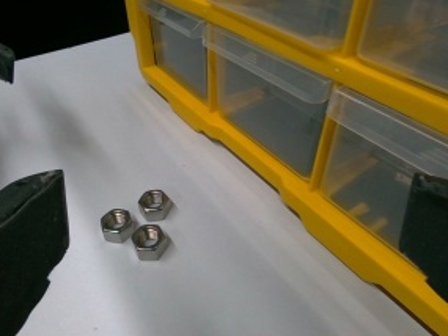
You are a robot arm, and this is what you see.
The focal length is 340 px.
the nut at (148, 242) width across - 2cm
